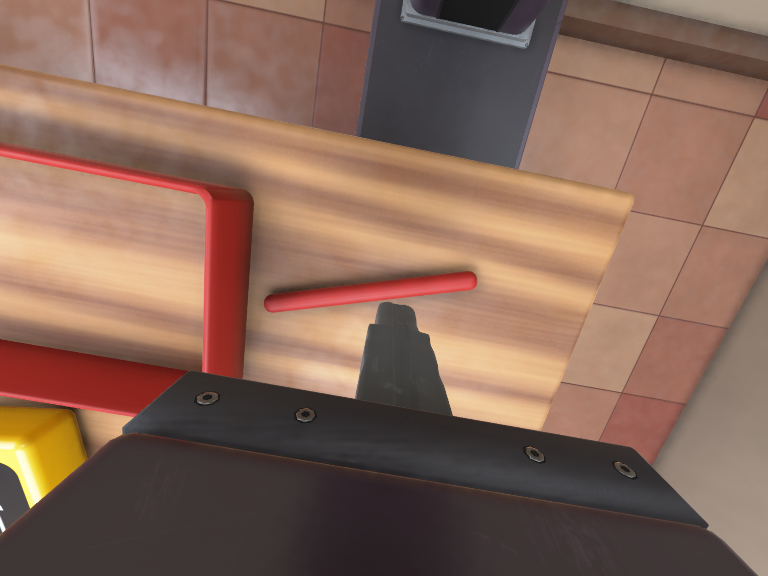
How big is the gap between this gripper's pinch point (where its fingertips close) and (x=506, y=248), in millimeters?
128

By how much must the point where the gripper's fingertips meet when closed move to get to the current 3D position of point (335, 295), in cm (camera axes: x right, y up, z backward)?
(-4.5, 1.4, -6.3)

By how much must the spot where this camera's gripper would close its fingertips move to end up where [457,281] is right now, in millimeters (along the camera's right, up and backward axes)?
(53, 26, -58)

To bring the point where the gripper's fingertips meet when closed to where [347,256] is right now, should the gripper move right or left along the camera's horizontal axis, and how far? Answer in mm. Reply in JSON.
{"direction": "left", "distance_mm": 36}

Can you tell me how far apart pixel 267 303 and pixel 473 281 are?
0.556ft

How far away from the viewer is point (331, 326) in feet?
0.894

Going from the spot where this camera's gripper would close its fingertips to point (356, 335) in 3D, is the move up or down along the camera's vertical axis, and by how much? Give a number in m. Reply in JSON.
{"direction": "down", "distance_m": 0.022}

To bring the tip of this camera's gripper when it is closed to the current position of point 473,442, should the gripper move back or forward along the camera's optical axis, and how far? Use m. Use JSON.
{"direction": "back", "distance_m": 0.118}

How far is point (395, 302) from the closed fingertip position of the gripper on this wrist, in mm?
81

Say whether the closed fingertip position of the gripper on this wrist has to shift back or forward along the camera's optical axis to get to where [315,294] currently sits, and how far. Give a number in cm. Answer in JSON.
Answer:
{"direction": "forward", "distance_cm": 6.4}

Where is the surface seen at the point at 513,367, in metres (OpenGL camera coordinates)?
(0.120, -0.074, -0.282)

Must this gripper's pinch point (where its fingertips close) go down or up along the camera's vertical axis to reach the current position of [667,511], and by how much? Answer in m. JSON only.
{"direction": "down", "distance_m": 0.022}

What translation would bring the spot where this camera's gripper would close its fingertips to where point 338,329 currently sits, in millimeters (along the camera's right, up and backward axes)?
(-47, -17, -89)

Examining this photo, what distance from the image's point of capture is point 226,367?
248 mm

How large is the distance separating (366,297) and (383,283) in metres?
0.018

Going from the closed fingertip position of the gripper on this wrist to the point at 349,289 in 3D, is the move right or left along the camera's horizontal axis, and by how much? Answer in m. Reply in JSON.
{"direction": "left", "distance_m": 0.034}

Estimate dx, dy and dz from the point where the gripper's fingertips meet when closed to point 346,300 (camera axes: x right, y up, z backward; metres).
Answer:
(-0.036, 0.010, -0.064)

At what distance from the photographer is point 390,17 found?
634 millimetres

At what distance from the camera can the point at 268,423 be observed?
60mm
